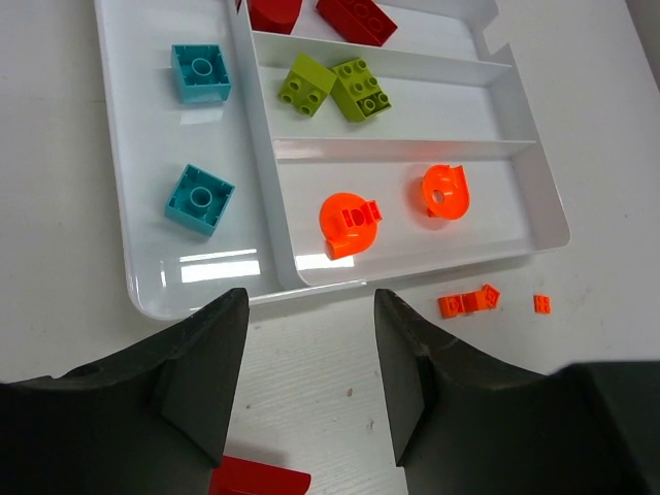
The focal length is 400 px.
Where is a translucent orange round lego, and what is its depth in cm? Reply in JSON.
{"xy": [446, 191], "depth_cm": 33.1}
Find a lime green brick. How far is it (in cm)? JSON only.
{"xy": [310, 81], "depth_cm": 28.2}
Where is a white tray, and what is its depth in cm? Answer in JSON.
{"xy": [459, 110], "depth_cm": 38.4}
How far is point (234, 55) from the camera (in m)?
0.30
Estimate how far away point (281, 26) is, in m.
0.29
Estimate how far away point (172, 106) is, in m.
0.27
